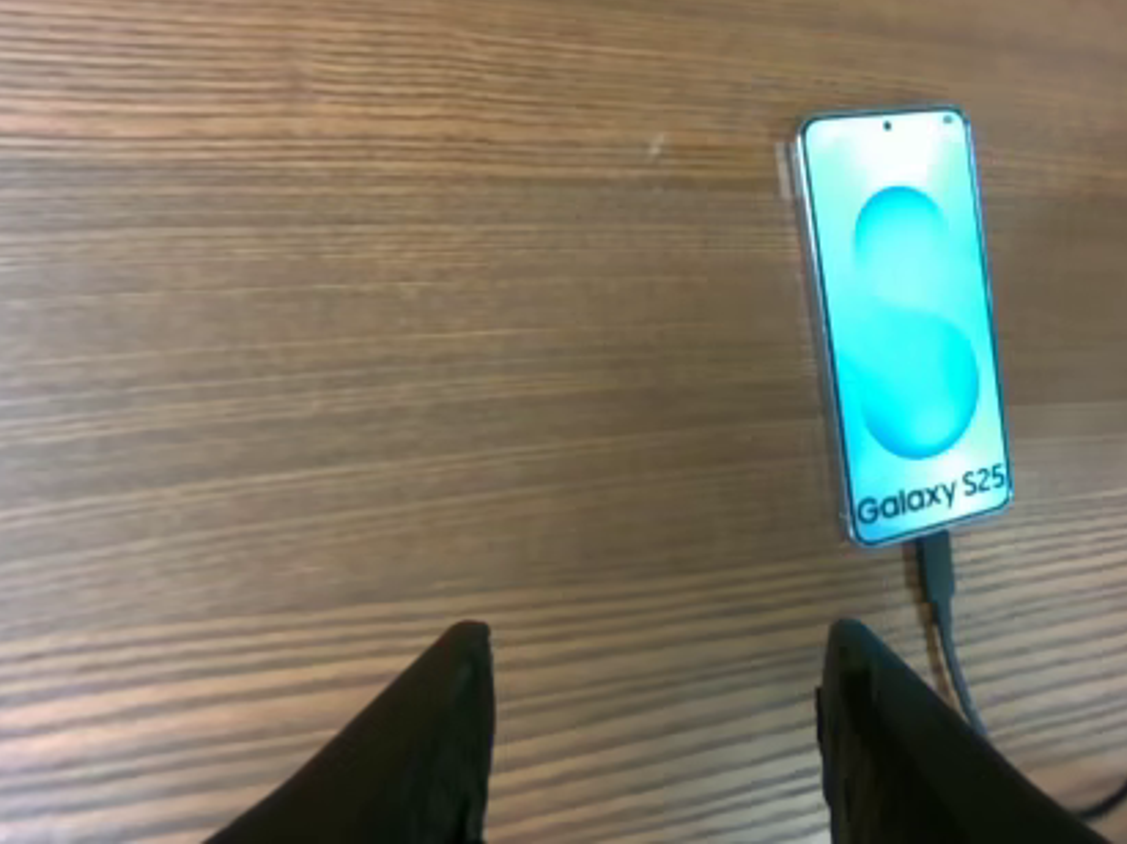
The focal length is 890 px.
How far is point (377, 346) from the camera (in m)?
0.25
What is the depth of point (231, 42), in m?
0.23
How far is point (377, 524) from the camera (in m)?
0.25
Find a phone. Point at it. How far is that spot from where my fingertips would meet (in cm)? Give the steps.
Where the fingertips would meet: pixel (656, 667), depth: about 9.5 cm
Phone: pixel (887, 160), depth: about 30.2 cm
Ahead = object depth - fingertip depth = 30.2 - 9.5 = 20.7 cm
Right of the fingertips: about 7.6 cm
Down from the fingertips: about -9.9 cm
Total distance = sqrt(ahead^2 + right^2 + down^2) = sqrt(20.7^2 + 7.6^2 + (-9.9)^2) = 24.2 cm
